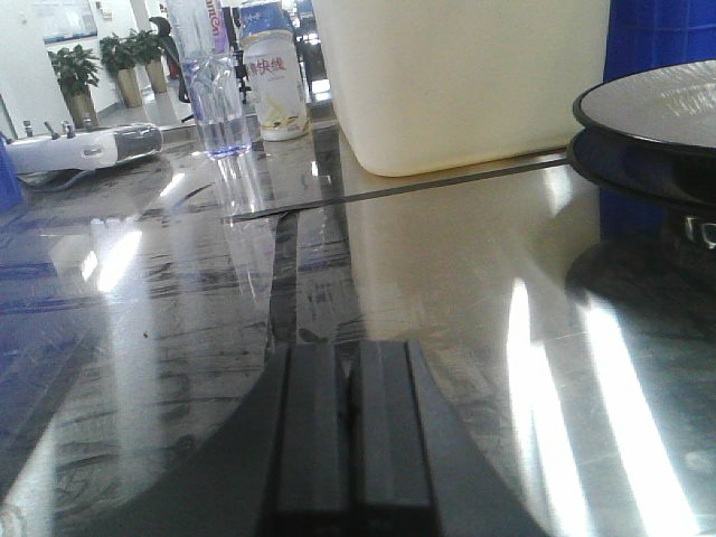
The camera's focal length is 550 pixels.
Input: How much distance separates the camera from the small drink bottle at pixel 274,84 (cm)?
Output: 67.2 cm
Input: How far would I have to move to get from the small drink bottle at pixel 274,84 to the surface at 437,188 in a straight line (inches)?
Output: 12.2 in
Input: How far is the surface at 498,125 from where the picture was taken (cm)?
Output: 47.4 cm
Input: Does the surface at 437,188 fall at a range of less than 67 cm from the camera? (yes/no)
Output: yes
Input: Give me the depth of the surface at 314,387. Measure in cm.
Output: 9.3 cm
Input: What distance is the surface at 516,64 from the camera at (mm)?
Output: 452 mm
